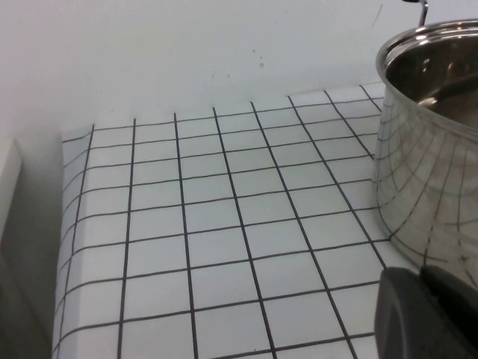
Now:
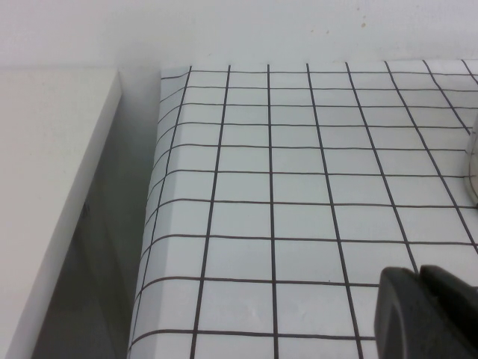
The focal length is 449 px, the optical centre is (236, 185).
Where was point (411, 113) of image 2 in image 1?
[318, 147]
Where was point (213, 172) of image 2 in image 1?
[124, 243]
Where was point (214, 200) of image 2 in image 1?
[126, 277]
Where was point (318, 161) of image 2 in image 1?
[233, 213]
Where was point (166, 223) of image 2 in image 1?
[74, 313]
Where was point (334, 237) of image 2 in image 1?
[256, 297]
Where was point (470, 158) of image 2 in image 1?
[377, 187]
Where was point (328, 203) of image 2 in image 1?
[247, 258]
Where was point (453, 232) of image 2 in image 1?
[371, 270]
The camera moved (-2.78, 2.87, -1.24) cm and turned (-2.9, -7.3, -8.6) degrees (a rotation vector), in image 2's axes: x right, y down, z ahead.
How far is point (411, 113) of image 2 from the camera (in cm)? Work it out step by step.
Same point in image 1: (318, 147)
Lens distortion: small
Corrected for the turn = (318, 147) rotated by (2.9, 7.3, 8.6) degrees = (386, 140)
Disparity in y = 140 − 113 = 27 px
Pixels from centre = 140 − 185 = -45 px
Depth = (focal length × move down − pixels from centre × move ahead) / disparity = (449 × 2.87 − (-45) × (-1.24)) / 27 = (1288.63 − 55.8) / 27 = 1232.83 / 27 = 45.7 cm
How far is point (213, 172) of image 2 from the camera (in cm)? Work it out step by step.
Same point in image 1: (124, 243)
Lens distortion: small
Corrected for the turn = (124, 243) rotated by (2.9, 7.3, 8.6) degrees = (178, 206)
Disparity in x = 178 − 213 = -35 px
Pixels from centre = 178 − 236 = -58 px
Depth = (focal length × move right − pixels from centre × move ahead) / disparity = (449 × (-2.78) − (-58) × (-1.24)) / (-35) = (-1248.22 − 71.92) / (-35) = -1320.14 / (-35) = 37.7 cm
